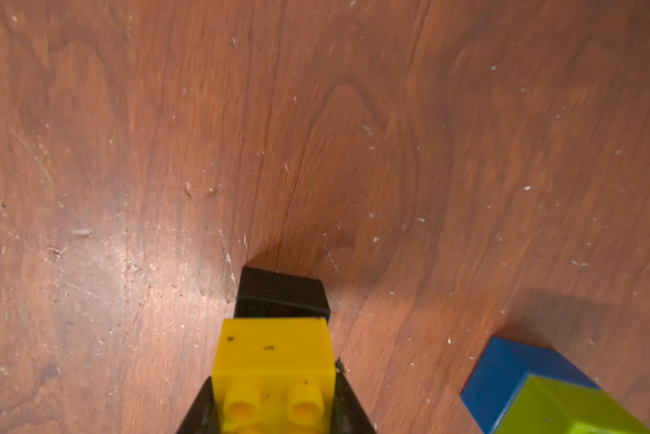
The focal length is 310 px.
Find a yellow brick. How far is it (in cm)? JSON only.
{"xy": [273, 373], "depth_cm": 7.9}
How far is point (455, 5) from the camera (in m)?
0.091
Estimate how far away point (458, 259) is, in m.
0.116
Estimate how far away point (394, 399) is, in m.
0.135
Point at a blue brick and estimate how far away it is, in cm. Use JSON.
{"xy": [509, 360], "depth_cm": 11.7}
